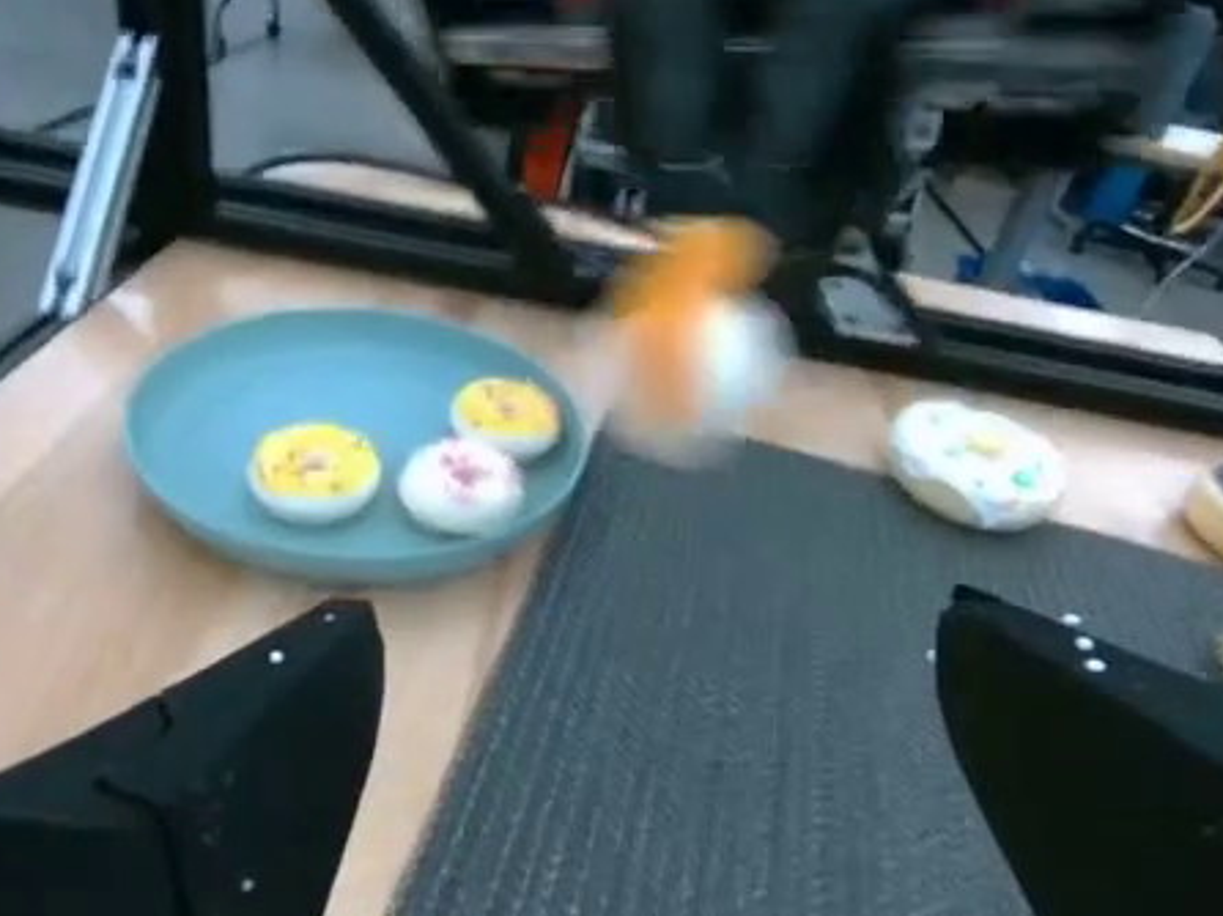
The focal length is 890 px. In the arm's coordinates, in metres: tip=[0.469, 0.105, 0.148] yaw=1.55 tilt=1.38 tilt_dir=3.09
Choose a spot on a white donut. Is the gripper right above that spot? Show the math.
White donut: at (464, 475)
Where the gripper would land: below the picture
Gap right in the picture ≈ -0.037 m
Gap up in the picture ≈ 0.202 m
Picture right, in the arm's axes = (cos(yaw), sin(yaw)) = (cos(1.55), sin(1.55)) = (0.021, 1.000)
Picture up, in the arm's axes = (-sin(yaw), cos(yaw)) = (-1.000, 0.021)
Move = gap right · picture right + gap up · picture up = -0.037 · (0.021, 1.000) + 0.202 · (-1.000, 0.021) = (-0.203, -0.033) m
Goal = tip + move = (0.469, 0.105) + (-0.203, -0.033) = (0.266, 0.072) m
Length of the move = √((-0.203)² + (-0.033)²) = 0.206 m
Lined up (within 0.02 m)? 0.206 ≥ 0.02, so no
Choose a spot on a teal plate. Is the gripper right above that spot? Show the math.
Teal plate: at (366, 368)
Where the gripper would land: below the picture
Gap right in the picture ≈ -0.093 m
Gap up in the picture ≈ 0.297 m
Picture right, in the arm's axes = (cos(yaw), sin(yaw)) = (cos(1.55), sin(1.55)) = (0.021, 1.000)
Picture up, in the arm's axes = (-sin(yaw), cos(yaw)) = (-1.000, 0.021)
Move = gap right · picture right + gap up · picture up = -0.093 · (0.021, 1.000) + 0.297 · (-1.000, 0.021) = (-0.299, -0.087) m
Goal = tip + move = (0.469, 0.105) + (-0.299, -0.087) = (0.170, 0.018) m
Length of the move = √((-0.299)² + (-0.087)²) = 0.311 m
Lined up (within 0.02 m)? 0.311 ≥ 0.02, so no
